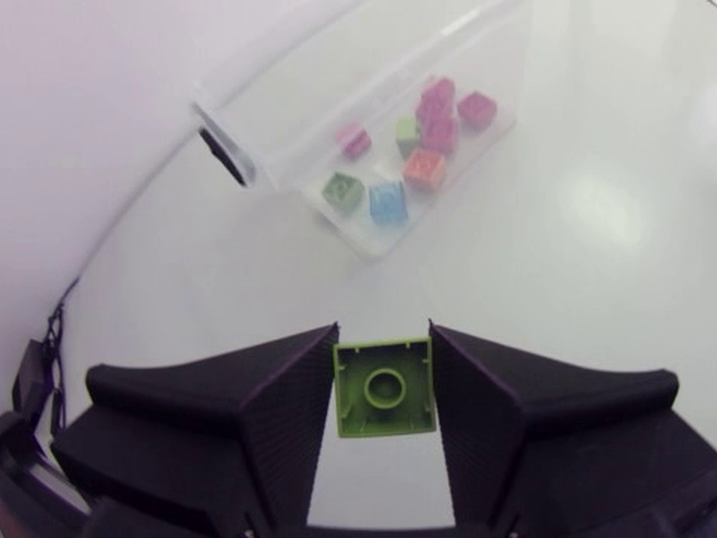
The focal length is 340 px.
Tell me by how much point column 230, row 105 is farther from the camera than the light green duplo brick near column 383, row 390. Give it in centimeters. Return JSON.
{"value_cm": 15.6}

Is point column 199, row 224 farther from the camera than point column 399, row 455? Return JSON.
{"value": true}

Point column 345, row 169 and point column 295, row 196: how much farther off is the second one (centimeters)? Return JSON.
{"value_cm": 17.3}

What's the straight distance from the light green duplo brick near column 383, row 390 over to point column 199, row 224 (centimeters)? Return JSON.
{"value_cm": 40.2}

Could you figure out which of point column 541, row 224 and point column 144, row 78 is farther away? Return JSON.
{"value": "point column 144, row 78"}

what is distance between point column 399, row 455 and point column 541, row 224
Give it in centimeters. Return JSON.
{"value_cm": 23.0}

